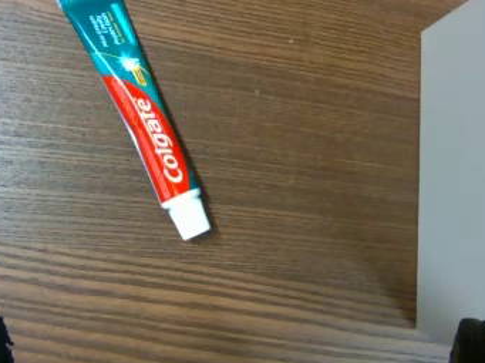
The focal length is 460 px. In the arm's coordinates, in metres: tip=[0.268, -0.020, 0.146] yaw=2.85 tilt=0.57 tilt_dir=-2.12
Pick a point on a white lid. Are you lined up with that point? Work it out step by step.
White lid: at (185, 211)
Spot straight below the gripper: (182, 266)
Error right in the image ≈ 0.001 m
Error up in the image ≈ 0.029 m
Image right, in the arm's axes = (cos(yaw), sin(yaw)) = (cos(2.85), sin(2.85)) = (-0.958, 0.287)
Image up, in the arm's axes = (-sin(yaw), cos(yaw)) = (-0.287, -0.958)
Move = error right × image right + error up × image up = 0.001 × (-0.958, 0.287) + 0.029 × (-0.287, -0.958) = (-0.009, -0.027) m
New position = tip + move = (0.268, -0.020) + (-0.009, -0.027) = (0.259, -0.047) m
Length of the move = √((-0.009)² + (-0.027)²) = 0.028 m
Lined up (within 0.02 m)? 0.028 ≥ 0.02, so no
